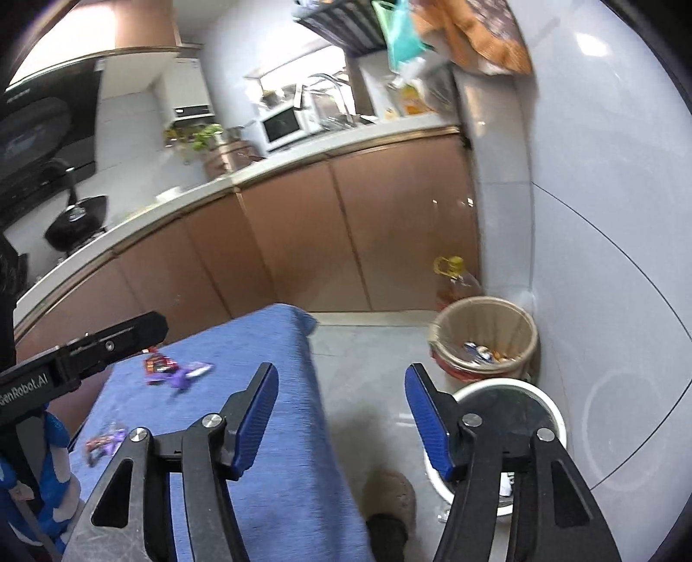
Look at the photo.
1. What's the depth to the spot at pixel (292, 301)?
Its depth is about 1249mm.
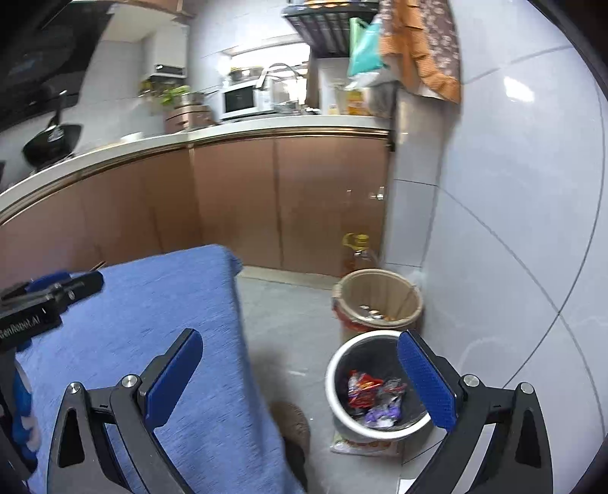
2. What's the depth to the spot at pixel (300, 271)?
Its depth is about 1126mm.
